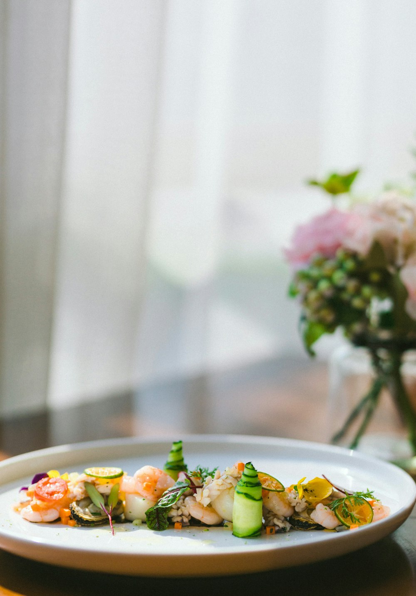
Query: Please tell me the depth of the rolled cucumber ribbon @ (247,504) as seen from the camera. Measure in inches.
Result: 24.1in
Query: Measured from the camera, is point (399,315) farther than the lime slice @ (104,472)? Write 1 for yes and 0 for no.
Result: 1
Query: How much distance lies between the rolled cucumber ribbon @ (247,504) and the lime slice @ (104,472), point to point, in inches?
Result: 4.1in
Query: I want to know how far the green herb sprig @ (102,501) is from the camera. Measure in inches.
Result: 25.5in
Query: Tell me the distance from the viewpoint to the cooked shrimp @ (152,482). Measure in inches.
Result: 25.4in
